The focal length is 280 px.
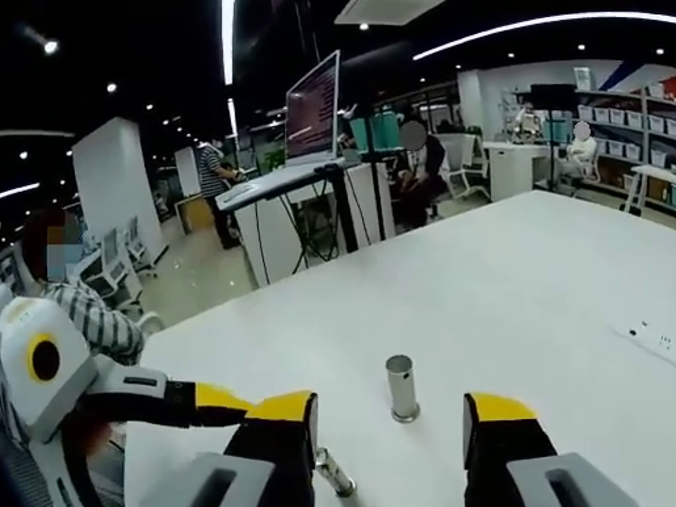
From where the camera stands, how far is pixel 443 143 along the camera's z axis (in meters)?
2.326

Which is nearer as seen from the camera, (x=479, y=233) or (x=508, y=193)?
(x=479, y=233)

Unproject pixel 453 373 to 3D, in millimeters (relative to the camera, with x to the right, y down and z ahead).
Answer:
(108, 114, 231)

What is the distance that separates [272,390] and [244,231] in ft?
5.646

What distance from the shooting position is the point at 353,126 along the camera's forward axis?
5.700 feet

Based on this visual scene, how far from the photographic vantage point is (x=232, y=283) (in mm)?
2423

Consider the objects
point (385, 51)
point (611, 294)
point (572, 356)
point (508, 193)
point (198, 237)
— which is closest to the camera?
point (572, 356)

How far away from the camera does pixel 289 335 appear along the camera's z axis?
34.6 centimetres

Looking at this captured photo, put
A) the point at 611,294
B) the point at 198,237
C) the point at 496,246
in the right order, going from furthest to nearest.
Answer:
the point at 198,237, the point at 496,246, the point at 611,294

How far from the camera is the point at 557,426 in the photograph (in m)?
0.138

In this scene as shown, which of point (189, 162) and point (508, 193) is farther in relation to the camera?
point (189, 162)

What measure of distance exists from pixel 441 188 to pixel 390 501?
2.323 meters

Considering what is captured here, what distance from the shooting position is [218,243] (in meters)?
3.796

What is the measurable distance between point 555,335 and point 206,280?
2.881m

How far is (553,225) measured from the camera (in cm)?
49.0

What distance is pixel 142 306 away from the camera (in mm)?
2403

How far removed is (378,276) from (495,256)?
20.4 cm

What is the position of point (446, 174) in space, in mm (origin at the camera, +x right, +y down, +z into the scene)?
(897, -684, 2153)

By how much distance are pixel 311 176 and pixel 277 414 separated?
0.479 meters

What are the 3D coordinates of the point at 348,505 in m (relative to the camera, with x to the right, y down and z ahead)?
(0.000, 0.177, 0.137)

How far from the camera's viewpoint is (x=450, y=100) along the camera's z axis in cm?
511.3

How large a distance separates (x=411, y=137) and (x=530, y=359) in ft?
6.628
